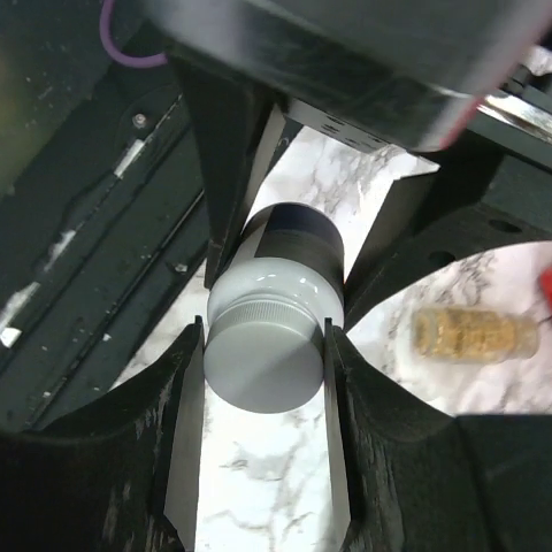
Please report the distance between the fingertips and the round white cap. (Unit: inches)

0.4 in

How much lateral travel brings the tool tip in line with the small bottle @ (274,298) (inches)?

right by 0.1 in

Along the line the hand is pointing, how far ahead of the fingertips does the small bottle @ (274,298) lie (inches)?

0.3 in

